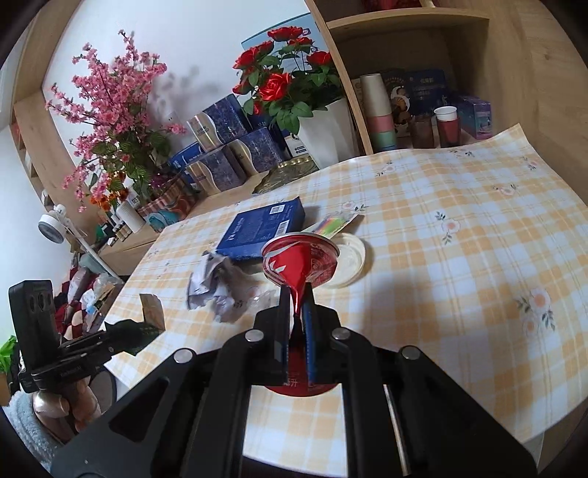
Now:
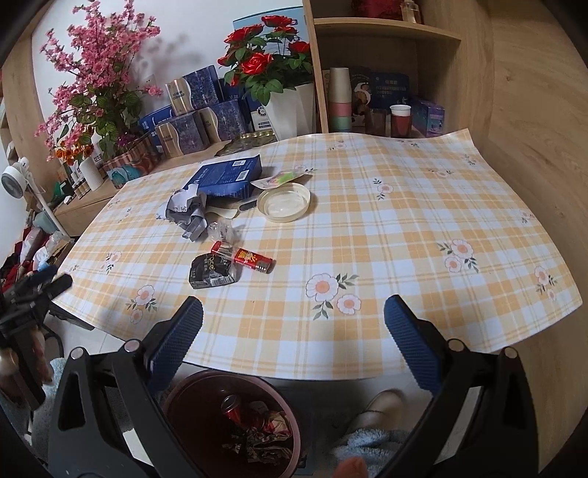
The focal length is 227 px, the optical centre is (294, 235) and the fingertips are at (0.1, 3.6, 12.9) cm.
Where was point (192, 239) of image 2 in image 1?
[224, 320]
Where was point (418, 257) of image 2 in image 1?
[493, 325]
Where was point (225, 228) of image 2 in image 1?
[269, 297]
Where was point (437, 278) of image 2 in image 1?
[512, 350]
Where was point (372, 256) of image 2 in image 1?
[442, 331]
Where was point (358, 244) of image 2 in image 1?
[425, 316]
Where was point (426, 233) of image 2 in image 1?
[502, 287]
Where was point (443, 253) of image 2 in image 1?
[520, 312]
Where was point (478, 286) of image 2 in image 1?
[553, 349]
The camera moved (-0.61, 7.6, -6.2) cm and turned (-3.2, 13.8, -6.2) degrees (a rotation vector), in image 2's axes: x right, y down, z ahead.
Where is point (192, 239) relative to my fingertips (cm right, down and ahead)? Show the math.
In image 1: (224, 320)
Lens distortion: too large to triangulate
Estimated depth ≈ 34.0 cm
Right of the camera ≈ -16.4 cm
Down from the camera ≈ 0.6 cm
From the fingertips = (right, down, depth) − fingertips = (-16.4, 0.6, 34.0) − (0.1, 3.6, 12.9) = (-16.5, -3.0, 21.1) cm
Between the fingers? no
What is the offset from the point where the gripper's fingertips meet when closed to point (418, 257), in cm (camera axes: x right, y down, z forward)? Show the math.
In image 1: (493, 325)
Lens distortion: too large to triangulate
Estimated depth ≈ 26.8 cm
Right of the camera ≈ 16.4 cm
Down from the camera ≈ 3.0 cm
From the fingertips = (right, down, depth) − fingertips = (16.4, 3.0, 26.8) − (0.1, 3.6, 12.9) = (16.3, -0.6, 13.9) cm
Between the fingers? no
